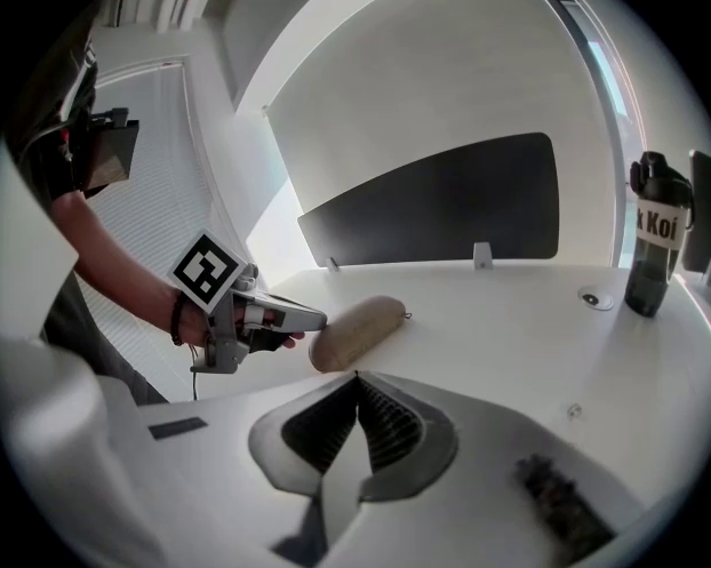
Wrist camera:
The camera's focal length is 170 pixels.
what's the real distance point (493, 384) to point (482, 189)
~32.4 cm
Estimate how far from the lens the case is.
~23.7 cm
